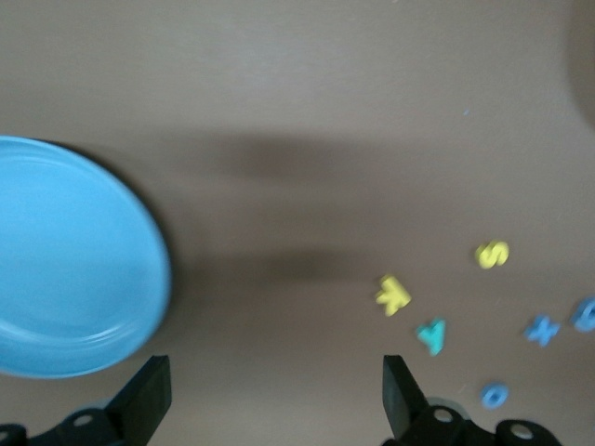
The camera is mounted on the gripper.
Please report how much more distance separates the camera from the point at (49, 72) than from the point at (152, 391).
11.7 centimeters.
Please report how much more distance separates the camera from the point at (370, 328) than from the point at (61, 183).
7.2 centimeters.
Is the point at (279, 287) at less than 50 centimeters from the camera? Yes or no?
Yes.
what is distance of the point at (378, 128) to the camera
27.9 centimeters.
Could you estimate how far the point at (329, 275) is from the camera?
31.7 centimeters.
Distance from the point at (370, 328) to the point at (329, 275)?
7.0 centimeters.
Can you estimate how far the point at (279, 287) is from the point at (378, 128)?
15.6 centimeters.
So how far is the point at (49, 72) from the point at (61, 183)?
7.7 centimeters.
